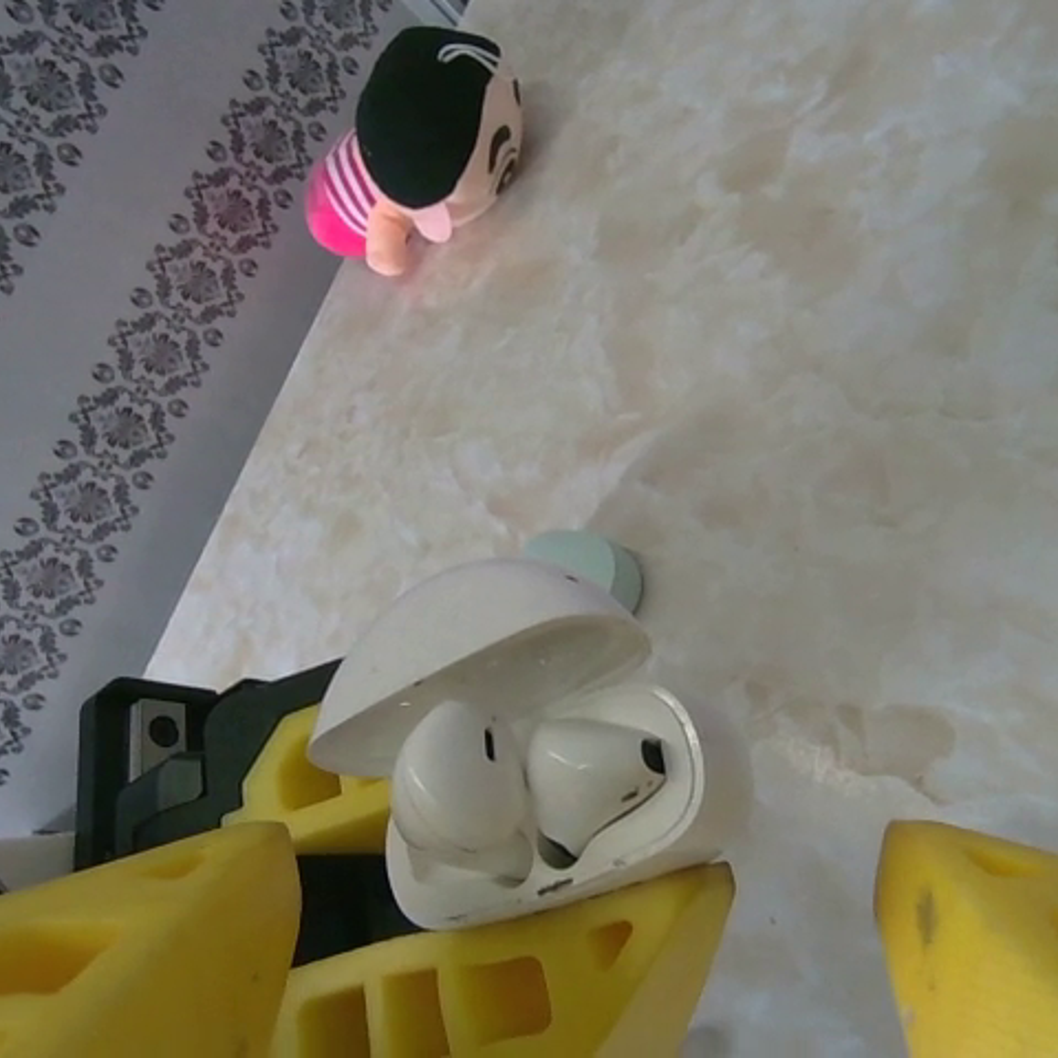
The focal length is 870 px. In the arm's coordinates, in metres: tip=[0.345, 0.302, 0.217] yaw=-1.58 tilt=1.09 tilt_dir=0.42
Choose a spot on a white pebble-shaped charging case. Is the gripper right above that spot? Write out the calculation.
White pebble-shaped charging case: at (660, 834)
Spot straight below the gripper: (617, 870)
Offset right in the image ≈ 0.006 m
Offset up in the image ≈ 0.003 m
Image right, in the arm's axes = (cos(yaw), sin(yaw)) = (cos(-1.58), sin(-1.58)) = (-0.009, -1.000)
Image up, in the arm's axes = (-sin(yaw), cos(yaw)) = (1.000, -0.009)
Move = offset right × image right + offset up × image up = 0.006 × (-0.009, -1.000) + 0.003 × (1.000, -0.009) = (0.003, -0.006) m
Goal = tip + move = (0.345, 0.302) + (0.003, -0.006) = (0.348, 0.296) m
Distance to move = √(0.003² + (-0.006)²) = 0.007 m
Lined up (within 0.02 m)? 0.007 < 0.02, so yes
